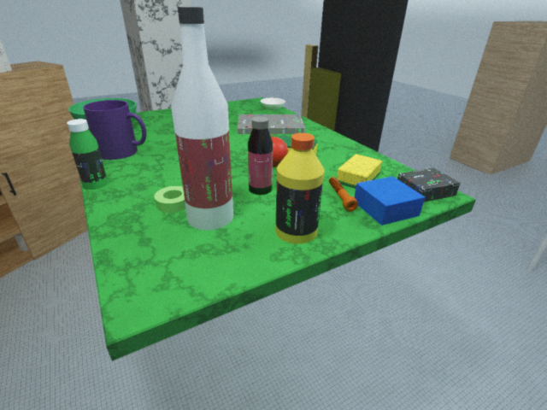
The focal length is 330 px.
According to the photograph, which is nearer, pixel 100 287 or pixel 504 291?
pixel 100 287

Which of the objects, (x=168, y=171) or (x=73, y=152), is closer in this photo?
(x=73, y=152)

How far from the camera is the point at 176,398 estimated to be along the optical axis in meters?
1.091

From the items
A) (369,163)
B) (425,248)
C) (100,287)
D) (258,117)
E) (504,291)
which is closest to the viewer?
(100,287)

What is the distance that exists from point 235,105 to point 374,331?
102.8 cm

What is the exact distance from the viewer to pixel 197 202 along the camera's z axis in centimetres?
49.5

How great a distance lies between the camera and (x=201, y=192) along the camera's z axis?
1.586 feet

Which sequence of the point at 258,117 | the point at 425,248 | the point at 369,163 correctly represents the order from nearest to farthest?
the point at 258,117 < the point at 369,163 < the point at 425,248

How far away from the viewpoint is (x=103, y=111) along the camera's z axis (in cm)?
68.1

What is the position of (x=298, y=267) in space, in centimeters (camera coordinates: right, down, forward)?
(3.4, 8.6, 45.0)

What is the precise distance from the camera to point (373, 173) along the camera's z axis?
25.66 inches

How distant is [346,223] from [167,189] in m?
0.320

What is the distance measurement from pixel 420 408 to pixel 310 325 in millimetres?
460

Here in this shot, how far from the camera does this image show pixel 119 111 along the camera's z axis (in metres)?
0.699

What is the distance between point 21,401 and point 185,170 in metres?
1.148

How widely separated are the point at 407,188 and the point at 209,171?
0.337 metres

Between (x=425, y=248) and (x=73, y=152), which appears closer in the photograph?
(x=73, y=152)

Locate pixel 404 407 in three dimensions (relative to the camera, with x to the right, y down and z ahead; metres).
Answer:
(0.431, 0.664, 1.082)

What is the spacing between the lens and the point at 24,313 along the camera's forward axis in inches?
54.03

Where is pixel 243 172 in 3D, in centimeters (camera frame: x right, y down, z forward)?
(-6.4, -6.7, 69.4)

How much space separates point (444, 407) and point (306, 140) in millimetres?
1122

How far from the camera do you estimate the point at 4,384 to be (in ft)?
3.669

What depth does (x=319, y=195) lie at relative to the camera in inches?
18.32
